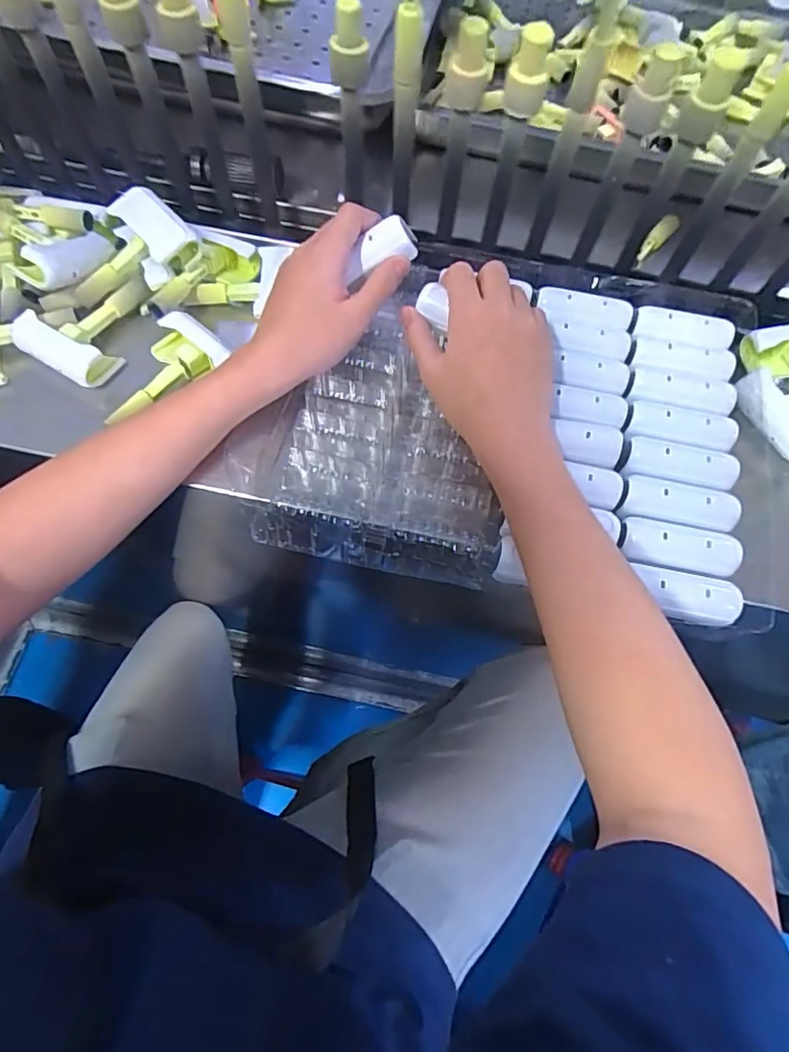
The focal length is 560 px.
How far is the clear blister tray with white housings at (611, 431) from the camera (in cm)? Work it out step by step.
Edges: (260, 470), (743, 552)
True span ≈ 37.1 cm
Span in pixels = √((743 − 260)² + (552 − 470)²) = 490 px
Depth = focal length × true span ÷ span in pixels = 560 × 37.1 ÷ 490 = 42.4 cm
